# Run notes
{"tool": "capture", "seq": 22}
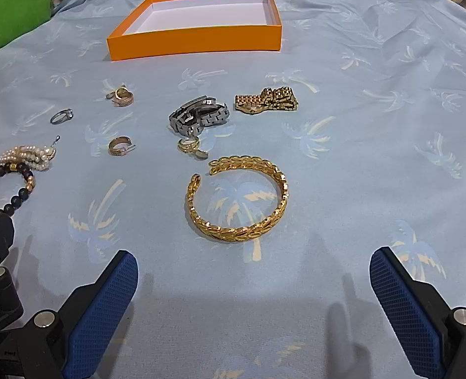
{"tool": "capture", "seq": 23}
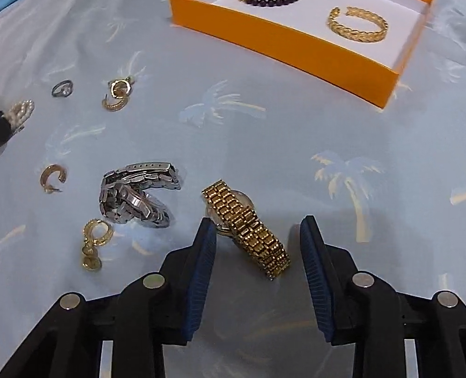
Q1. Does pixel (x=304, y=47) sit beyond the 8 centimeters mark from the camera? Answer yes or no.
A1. Yes.

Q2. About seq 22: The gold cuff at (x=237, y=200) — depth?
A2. The gold cuff at (x=237, y=200) sits about 17.9 centimeters away.

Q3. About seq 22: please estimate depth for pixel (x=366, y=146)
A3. It's about 20.6 centimeters away.

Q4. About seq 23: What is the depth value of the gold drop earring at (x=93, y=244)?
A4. It's 13.0 centimeters away.

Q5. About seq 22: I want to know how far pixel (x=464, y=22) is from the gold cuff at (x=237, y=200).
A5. My estimate is 63.9 centimeters.

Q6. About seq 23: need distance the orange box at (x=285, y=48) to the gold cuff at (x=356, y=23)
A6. My estimate is 10.8 centimeters.

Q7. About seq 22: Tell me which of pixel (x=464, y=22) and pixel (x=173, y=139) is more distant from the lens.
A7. Pixel (x=464, y=22) is the more distant one.

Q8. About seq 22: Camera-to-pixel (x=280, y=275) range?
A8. It's about 14.6 centimeters away.

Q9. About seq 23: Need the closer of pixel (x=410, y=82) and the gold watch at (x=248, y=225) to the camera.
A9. Should be the gold watch at (x=248, y=225).

